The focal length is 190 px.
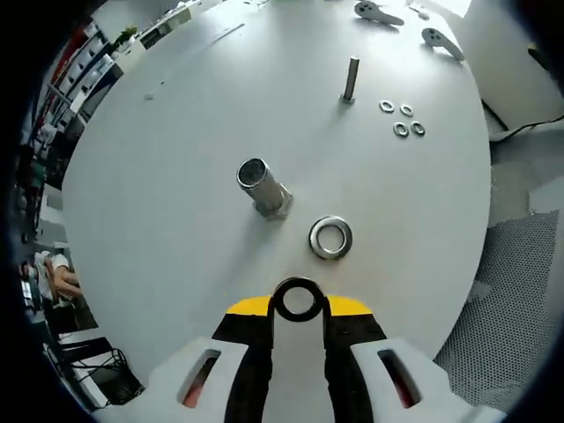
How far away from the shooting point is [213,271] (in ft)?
0.49

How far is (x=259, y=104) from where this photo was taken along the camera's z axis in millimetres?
183

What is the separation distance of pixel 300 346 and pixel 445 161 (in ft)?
0.78

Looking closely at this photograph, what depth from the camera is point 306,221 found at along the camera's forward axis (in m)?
0.15

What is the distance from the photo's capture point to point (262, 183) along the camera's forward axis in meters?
0.10

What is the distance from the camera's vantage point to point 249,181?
0.318ft

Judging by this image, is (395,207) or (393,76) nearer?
(395,207)

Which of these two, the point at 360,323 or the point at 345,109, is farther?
the point at 345,109

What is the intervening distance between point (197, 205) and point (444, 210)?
0.802 feet

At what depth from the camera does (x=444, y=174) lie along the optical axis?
0.495 feet

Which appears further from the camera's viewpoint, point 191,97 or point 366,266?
point 191,97

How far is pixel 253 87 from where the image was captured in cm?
19.1

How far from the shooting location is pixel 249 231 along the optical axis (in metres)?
0.15

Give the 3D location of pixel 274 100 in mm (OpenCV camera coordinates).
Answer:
(-25, -129, 182)

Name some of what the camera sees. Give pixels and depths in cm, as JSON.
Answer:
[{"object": "table", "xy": [176, 176], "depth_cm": 17.4}, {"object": "dark washer", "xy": [298, 300], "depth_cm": 14.1}, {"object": "large threaded stud", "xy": [263, 187], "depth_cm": 10.0}]

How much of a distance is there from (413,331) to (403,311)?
0.03 m

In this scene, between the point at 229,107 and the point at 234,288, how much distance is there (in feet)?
0.65

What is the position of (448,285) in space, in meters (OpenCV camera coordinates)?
(0.148, 0.068, 0.129)
